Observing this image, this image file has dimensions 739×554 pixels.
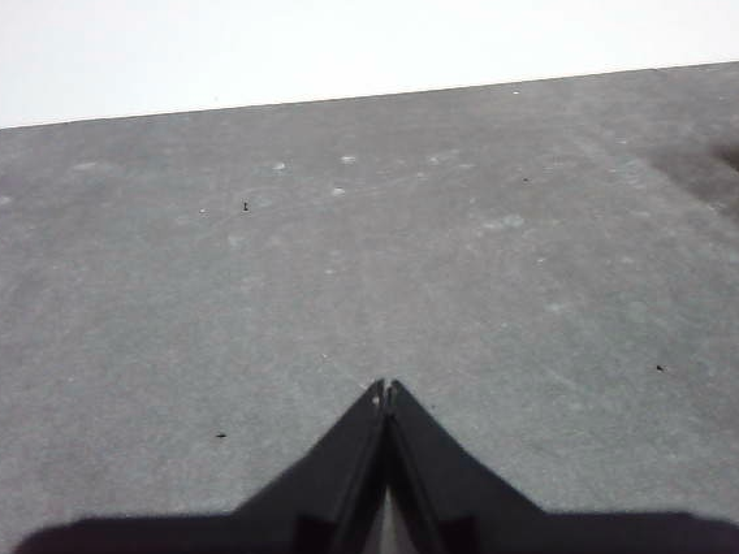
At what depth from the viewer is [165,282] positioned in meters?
0.390

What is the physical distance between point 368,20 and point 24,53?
368mm

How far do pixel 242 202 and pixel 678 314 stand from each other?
32.9cm

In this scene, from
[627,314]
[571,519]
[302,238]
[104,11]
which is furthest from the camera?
[104,11]

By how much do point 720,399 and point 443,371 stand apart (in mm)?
132

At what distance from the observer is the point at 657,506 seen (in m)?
0.233

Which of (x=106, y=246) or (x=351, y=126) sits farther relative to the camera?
(x=351, y=126)

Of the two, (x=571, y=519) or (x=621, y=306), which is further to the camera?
(x=621, y=306)

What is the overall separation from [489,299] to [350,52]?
0.438 metres

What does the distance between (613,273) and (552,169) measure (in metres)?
0.165

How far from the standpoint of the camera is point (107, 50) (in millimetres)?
645

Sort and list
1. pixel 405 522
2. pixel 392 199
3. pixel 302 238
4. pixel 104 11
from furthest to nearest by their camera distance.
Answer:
pixel 104 11 > pixel 392 199 > pixel 302 238 > pixel 405 522

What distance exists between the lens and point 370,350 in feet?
1.056

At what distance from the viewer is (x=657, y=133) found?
566 millimetres

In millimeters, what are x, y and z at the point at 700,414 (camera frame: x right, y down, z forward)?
(153, 64, 270)

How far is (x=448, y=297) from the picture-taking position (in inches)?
14.14

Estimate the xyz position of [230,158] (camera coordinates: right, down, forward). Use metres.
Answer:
(-0.132, -0.114, 0.569)

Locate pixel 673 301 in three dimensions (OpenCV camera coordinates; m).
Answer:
(0.179, 0.014, 0.344)

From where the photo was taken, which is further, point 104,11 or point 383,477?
point 104,11

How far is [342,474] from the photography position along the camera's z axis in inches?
3.51

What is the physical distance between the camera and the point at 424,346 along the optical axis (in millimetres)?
321

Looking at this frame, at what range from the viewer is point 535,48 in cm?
71.8

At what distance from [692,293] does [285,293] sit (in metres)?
0.247
